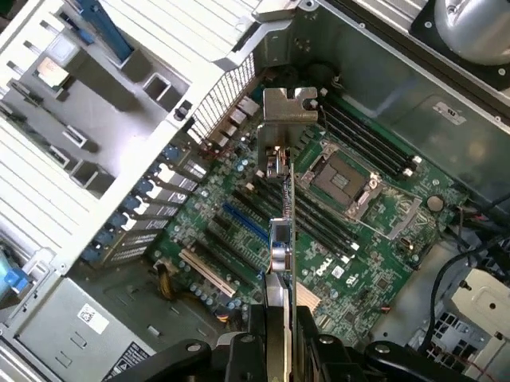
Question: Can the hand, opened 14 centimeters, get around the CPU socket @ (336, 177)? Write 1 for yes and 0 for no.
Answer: 1

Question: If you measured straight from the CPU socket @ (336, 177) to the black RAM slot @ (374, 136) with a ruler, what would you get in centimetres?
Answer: 7.4 centimeters

